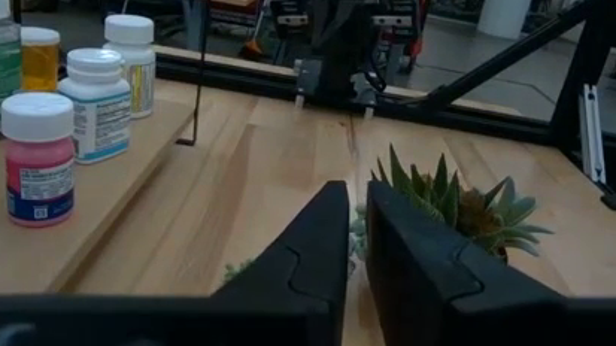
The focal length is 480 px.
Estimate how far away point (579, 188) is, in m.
0.635
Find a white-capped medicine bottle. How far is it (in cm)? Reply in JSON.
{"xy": [94, 84], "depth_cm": 36.9}
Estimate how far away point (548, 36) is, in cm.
71.1
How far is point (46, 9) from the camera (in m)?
3.620
